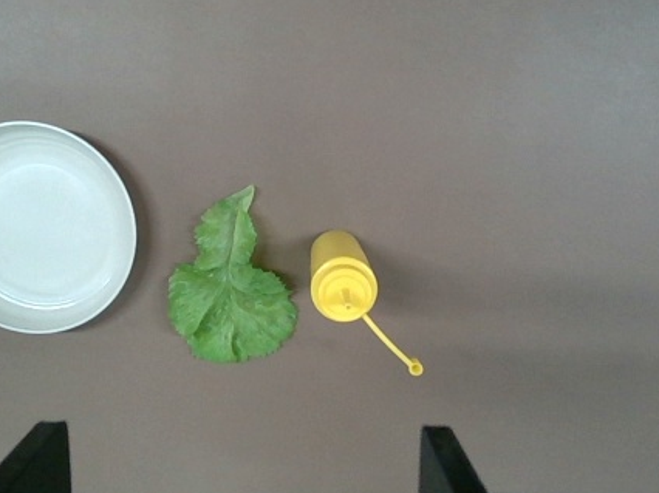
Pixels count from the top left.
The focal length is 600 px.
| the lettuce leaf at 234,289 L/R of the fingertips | Left |
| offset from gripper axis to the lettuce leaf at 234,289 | 0.04m left / 0.05m down |
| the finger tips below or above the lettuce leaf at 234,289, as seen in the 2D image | Below |
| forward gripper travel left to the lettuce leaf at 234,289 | 0.39m |
